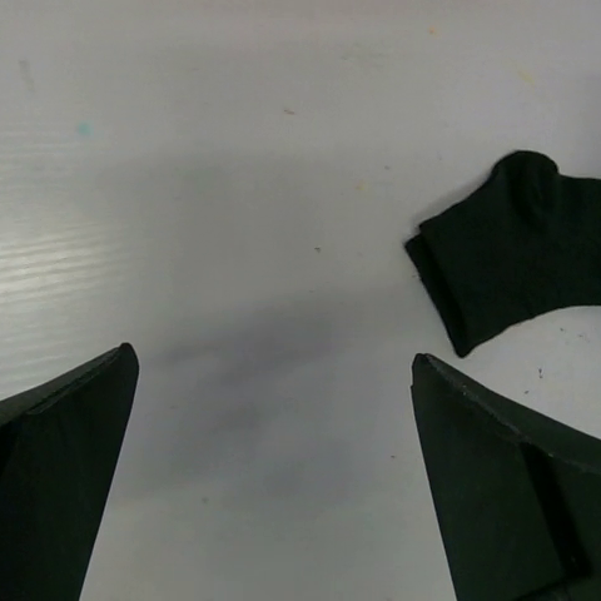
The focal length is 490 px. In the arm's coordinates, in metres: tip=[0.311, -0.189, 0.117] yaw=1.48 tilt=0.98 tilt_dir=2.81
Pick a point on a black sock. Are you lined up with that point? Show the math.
Black sock: pixel (542, 241)
Spot straight below the gripper: (212, 348)
Offset right in the picture ≈ 0.209 m
Offset up in the picture ≈ 0.069 m
Picture right, in the arm's axes = (cos(yaw), sin(yaw)) = (cos(1.48), sin(1.48)) = (0.091, 0.996)
Picture up, in the arm's axes = (-sin(yaw), cos(yaw)) = (-0.996, 0.091)
Move = offset right × picture right + offset up × picture up = 0.209 × (0.091, 0.996) + 0.069 × (-0.996, 0.091) = (-0.050, 0.214) m
Goal = tip + move = (0.311, -0.189) + (-0.050, 0.214) = (0.261, 0.025) m
Distance to move = √((-0.050)² + 0.214²) = 0.220 m
Lined up (within 0.02 m)? 0.220 ≥ 0.02, so no
